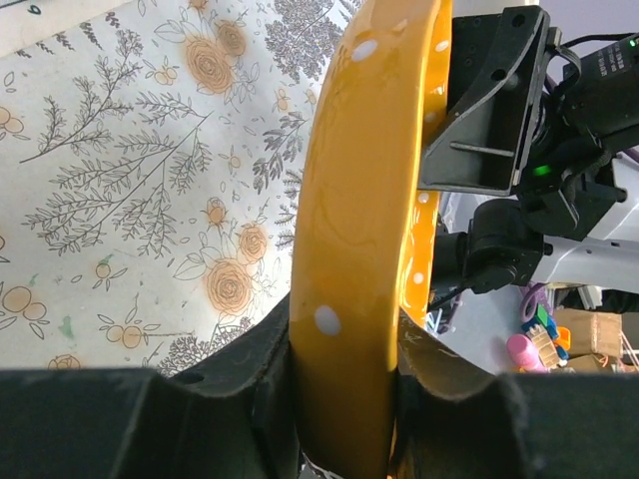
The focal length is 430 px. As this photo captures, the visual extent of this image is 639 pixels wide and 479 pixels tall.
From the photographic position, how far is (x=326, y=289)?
85mm

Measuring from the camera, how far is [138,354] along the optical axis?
0.850 ft

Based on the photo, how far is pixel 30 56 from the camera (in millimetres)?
245

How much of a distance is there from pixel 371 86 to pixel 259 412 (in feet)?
0.20

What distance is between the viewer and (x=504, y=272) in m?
0.41

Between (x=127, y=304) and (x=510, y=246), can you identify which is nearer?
(x=127, y=304)

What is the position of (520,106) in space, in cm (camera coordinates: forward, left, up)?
(23.0, -11.1, 7.4)

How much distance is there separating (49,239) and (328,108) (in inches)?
8.31

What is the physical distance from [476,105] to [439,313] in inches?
14.83

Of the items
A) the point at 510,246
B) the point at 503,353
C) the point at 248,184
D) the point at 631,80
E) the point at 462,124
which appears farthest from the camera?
the point at 503,353

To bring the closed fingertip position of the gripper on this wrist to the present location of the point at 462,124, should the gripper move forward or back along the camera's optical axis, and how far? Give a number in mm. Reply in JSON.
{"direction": "forward", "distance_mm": 70}

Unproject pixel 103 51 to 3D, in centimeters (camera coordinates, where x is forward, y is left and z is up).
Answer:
(27.7, 13.5, 11.8)

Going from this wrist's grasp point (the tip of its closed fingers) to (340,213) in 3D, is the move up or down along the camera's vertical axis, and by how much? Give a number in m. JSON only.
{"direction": "up", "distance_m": 0.025}

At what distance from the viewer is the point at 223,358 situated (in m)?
0.09

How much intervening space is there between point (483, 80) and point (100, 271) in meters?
0.24

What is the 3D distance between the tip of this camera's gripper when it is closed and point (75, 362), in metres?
0.17

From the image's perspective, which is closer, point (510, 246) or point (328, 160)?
point (328, 160)

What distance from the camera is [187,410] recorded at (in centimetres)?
4.4

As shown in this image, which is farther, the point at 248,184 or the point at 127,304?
the point at 248,184

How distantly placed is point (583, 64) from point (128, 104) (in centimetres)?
30.5

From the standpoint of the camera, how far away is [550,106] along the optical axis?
295 millimetres

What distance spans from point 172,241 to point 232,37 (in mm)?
187

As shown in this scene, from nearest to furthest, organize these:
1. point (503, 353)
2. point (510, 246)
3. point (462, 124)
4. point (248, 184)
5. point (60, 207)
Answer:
point (462, 124) < point (60, 207) < point (248, 184) < point (510, 246) < point (503, 353)

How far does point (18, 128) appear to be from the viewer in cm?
23.4

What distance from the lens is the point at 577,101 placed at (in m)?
0.28

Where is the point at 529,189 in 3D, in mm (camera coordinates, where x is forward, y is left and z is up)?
(330, -167, 40)

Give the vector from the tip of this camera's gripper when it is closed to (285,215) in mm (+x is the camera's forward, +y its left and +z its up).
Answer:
(223, 36, 41)
